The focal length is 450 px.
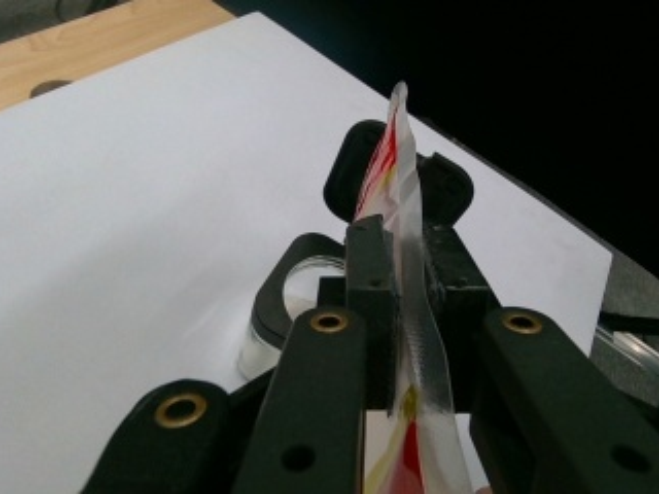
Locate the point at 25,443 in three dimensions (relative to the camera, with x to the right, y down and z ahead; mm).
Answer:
(-160, 104, 243)

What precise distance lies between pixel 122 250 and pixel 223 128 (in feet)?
0.50

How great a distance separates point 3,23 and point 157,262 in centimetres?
145.3

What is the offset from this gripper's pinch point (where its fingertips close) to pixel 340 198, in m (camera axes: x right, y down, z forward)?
(-0.009, -0.030, 0.146)

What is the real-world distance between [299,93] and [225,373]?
1.011 ft

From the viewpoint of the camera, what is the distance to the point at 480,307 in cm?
8.3

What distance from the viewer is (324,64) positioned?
51.7 centimetres

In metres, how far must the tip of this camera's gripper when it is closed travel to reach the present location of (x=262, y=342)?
0.15

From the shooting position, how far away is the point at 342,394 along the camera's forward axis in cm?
6.1

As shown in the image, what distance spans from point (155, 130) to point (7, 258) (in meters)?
0.15

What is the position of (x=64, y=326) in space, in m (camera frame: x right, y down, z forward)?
(-0.162, 0.049, 0.282)

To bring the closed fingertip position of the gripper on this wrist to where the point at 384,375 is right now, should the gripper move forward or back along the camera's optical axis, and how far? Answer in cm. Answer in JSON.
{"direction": "back", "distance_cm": 2.6}

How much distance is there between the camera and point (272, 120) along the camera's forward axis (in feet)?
1.45

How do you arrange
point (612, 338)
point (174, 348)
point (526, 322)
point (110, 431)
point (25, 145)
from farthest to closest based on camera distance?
point (612, 338)
point (25, 145)
point (174, 348)
point (110, 431)
point (526, 322)

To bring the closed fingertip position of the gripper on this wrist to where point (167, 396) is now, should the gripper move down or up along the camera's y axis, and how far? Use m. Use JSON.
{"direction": "down", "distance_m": 0.019}

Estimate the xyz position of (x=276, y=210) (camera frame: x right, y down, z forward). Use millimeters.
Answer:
(-43, -30, 380)

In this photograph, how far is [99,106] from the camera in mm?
388

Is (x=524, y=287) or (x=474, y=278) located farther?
(x=524, y=287)

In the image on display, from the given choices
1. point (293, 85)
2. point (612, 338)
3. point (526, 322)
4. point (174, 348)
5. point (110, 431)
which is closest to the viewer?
point (526, 322)

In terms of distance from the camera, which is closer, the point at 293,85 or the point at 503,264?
the point at 503,264

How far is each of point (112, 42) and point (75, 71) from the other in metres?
0.06

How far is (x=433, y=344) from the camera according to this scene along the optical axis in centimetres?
8.3

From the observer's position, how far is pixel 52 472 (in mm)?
239

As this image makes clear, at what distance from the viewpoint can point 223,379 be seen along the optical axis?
11.41 inches

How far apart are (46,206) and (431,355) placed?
32.8 cm

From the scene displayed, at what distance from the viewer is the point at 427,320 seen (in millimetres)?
86

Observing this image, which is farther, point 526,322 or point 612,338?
point 612,338
